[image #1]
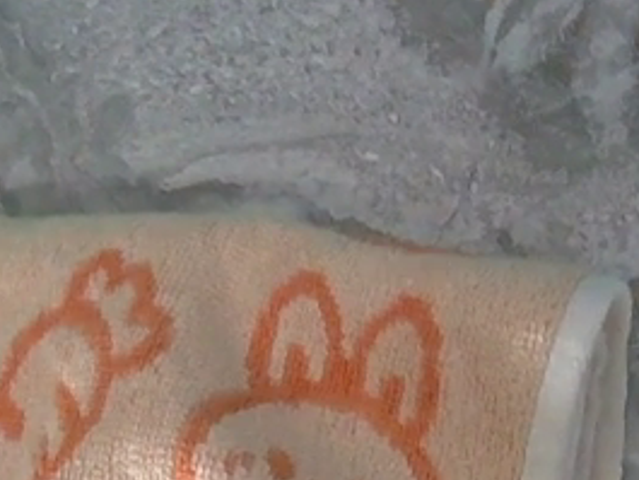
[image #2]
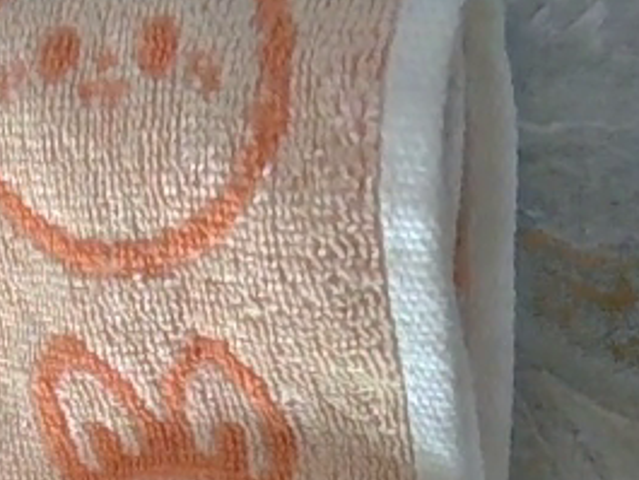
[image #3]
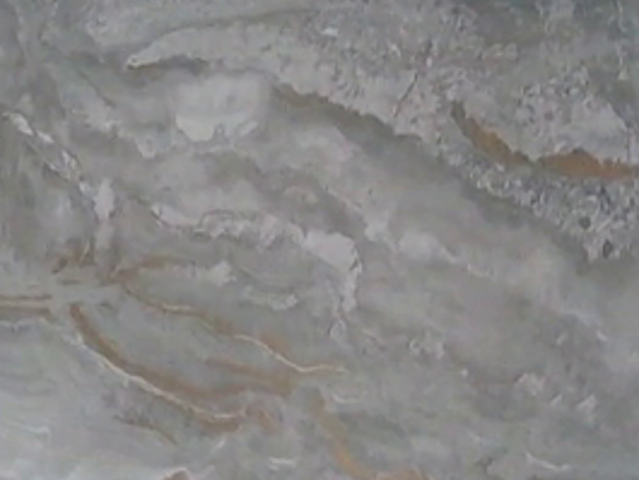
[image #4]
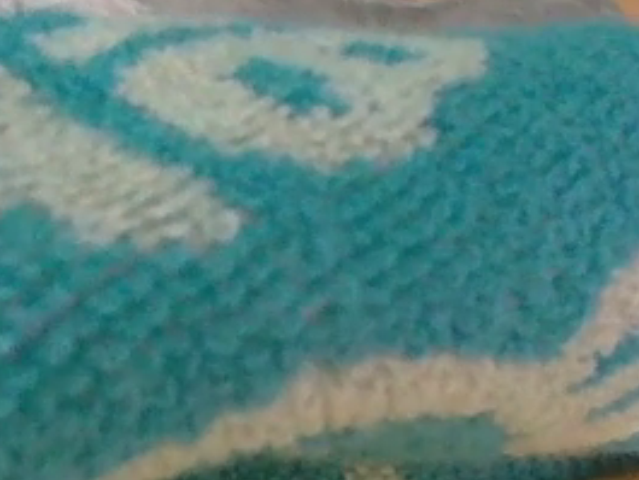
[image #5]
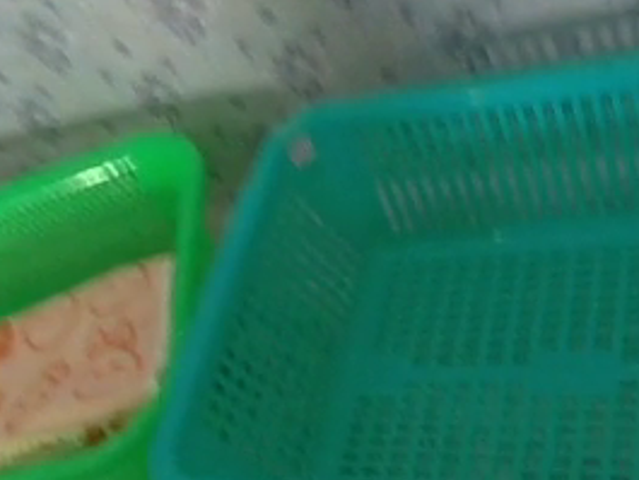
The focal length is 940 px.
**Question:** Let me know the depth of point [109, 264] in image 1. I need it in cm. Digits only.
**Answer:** 18.5

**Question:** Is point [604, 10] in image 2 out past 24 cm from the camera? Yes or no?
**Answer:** no

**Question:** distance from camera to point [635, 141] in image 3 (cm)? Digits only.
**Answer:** 18.1

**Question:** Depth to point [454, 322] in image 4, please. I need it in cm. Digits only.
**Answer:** 6.2

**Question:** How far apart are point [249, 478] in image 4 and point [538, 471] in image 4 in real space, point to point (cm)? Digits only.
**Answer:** 2.8

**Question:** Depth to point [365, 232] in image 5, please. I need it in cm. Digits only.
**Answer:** 61.1

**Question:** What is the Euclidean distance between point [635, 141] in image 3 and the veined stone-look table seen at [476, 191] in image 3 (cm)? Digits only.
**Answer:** 3.2

